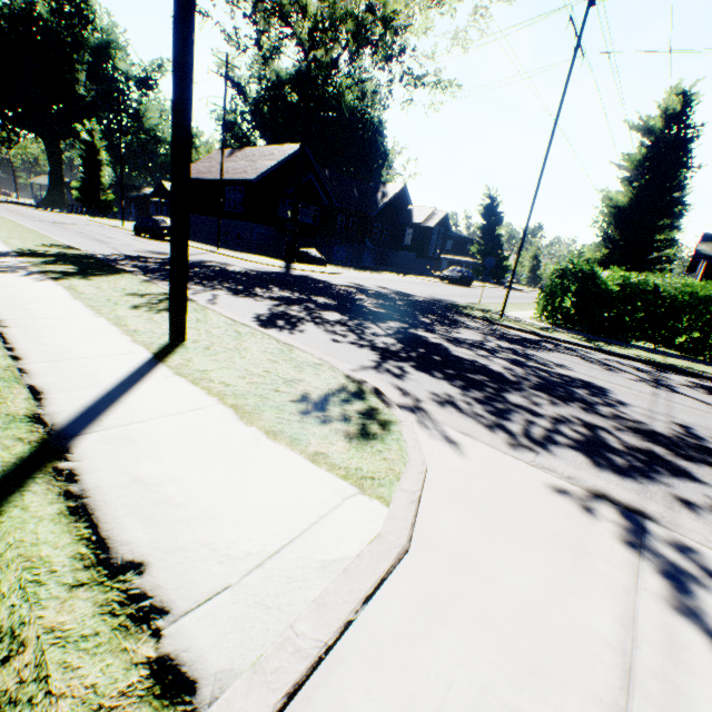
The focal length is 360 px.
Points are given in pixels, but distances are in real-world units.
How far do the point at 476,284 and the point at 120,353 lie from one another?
144 ft

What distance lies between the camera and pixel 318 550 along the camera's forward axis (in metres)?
1.95

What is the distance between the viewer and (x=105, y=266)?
33.1ft

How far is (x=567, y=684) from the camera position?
1528mm

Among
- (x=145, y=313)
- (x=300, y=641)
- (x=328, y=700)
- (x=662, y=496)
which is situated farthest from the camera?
(x=145, y=313)

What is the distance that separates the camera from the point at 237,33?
20.2 metres

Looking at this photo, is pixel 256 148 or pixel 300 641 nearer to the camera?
pixel 300 641

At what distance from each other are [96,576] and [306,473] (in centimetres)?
126

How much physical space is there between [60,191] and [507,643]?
4001 inches

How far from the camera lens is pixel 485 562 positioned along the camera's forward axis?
6.89ft

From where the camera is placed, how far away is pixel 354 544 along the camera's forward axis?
2.02m

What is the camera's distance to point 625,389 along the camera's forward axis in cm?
666

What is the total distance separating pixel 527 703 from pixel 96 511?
2.25 m

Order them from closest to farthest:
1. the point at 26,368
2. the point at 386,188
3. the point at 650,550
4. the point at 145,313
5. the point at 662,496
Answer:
the point at 650,550 < the point at 662,496 < the point at 26,368 < the point at 145,313 < the point at 386,188

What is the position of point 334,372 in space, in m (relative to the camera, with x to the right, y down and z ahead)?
(-0.29, 0.21, 4.72)

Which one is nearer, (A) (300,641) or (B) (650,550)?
(A) (300,641)

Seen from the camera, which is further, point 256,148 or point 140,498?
point 256,148

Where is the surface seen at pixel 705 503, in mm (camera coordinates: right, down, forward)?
(3129, 1318, 3184)

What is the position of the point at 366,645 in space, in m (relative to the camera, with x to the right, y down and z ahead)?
(0.05, 1.28, 1.57)

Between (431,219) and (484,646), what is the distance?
4576cm

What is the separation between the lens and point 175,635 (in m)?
1.44

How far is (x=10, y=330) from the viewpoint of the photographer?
168 inches

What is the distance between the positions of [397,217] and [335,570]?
1865 inches
